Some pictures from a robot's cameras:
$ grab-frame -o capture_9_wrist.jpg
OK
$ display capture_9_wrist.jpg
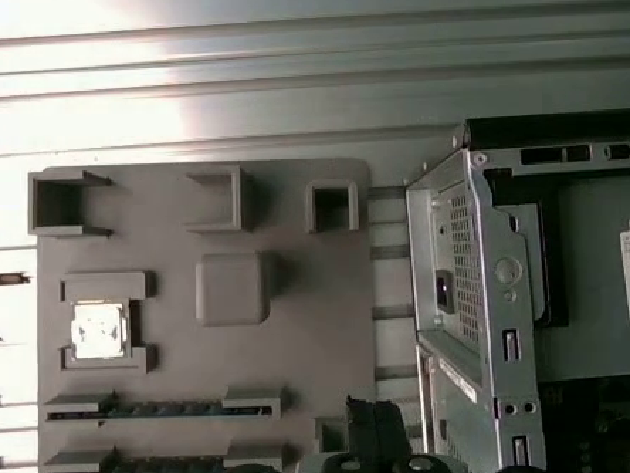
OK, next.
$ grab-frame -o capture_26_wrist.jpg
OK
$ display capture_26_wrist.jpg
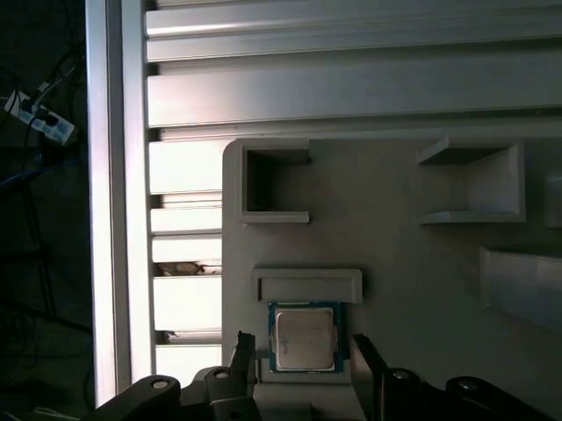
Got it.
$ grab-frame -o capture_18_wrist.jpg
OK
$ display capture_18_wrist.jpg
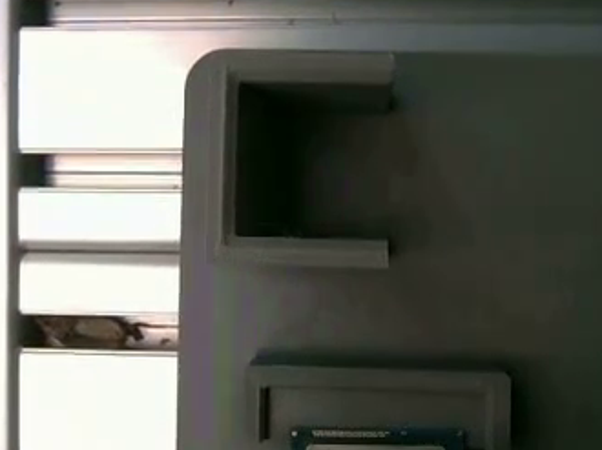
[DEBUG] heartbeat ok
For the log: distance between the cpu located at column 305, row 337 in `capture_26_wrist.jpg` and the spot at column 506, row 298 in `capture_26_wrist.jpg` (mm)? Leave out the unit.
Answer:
101
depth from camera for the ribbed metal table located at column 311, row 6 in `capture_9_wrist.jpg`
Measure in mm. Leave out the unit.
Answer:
380
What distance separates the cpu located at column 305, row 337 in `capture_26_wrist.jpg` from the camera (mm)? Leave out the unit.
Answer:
180
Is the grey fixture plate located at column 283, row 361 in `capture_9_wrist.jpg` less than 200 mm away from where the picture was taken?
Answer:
No.
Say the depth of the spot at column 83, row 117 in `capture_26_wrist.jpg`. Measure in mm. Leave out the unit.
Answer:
1077
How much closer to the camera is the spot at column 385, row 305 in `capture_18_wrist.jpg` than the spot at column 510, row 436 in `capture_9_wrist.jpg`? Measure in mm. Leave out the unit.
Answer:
34
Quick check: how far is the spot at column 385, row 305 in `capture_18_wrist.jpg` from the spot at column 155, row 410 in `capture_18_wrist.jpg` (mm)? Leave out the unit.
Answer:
63
